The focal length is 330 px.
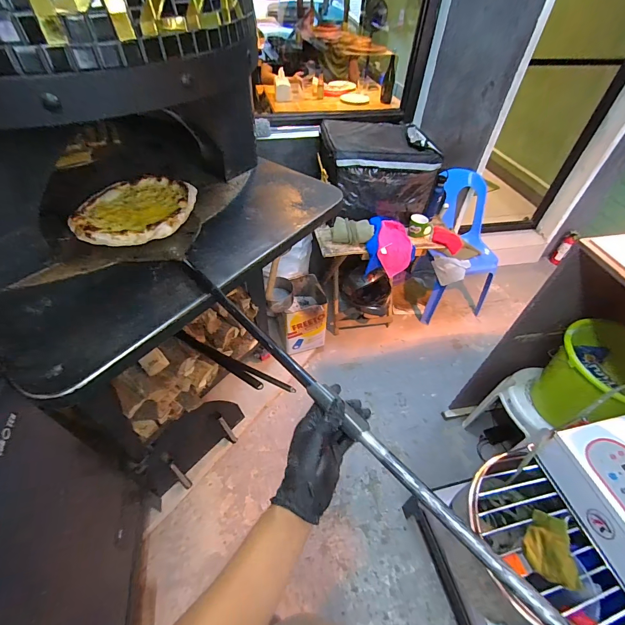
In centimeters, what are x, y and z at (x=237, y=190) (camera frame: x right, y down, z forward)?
(-20.3, -33.0, 90.3)

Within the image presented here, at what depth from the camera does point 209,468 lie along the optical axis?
1496mm

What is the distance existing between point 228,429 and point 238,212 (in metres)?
1.041

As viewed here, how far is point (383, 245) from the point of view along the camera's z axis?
1.489m

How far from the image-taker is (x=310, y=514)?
374 mm

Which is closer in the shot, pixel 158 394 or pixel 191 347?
pixel 158 394

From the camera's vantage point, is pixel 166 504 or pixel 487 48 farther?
pixel 487 48

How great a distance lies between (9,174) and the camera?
572 millimetres

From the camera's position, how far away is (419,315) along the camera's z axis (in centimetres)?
213.9

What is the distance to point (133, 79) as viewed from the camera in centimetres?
43.9

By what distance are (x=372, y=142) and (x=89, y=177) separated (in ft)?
3.921

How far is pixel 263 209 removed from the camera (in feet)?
2.755

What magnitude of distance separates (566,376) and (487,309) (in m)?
1.157

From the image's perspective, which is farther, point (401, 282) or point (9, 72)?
point (401, 282)

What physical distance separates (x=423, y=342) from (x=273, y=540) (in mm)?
1753

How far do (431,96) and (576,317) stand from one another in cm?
121.3

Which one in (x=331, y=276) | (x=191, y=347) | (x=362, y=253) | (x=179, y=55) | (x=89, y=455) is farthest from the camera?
(x=331, y=276)

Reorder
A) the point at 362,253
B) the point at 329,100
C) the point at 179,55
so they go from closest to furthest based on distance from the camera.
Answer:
1. the point at 179,55
2. the point at 362,253
3. the point at 329,100

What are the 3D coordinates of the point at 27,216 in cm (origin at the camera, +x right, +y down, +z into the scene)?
(-52.8, -17.8, 61.7)

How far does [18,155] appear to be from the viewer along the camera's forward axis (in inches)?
22.39

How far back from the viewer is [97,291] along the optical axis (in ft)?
2.108

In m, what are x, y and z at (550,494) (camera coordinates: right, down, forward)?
(0.671, 0.514, 0.940)

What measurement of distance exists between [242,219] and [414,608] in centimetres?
147.1
